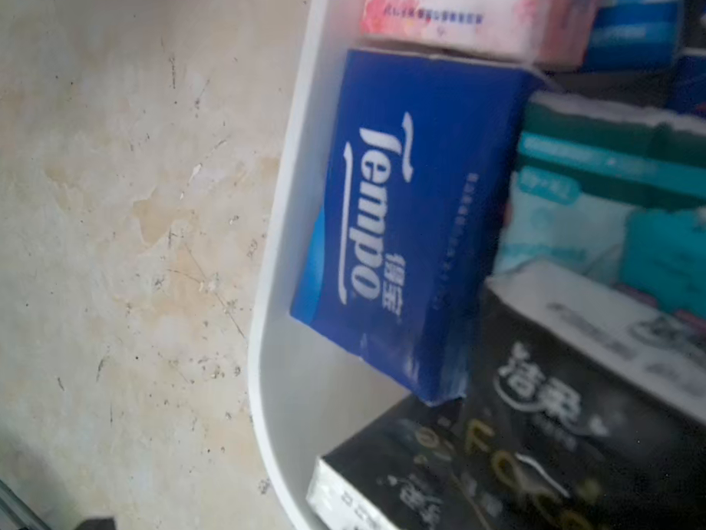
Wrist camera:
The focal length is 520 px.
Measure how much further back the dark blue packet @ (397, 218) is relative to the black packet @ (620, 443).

About 5 cm

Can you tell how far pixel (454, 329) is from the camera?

About 12 cm

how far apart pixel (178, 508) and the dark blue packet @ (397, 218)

About 24 cm

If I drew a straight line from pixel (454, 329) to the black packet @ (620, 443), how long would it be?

About 5 cm

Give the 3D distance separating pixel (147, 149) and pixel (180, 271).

About 7 cm

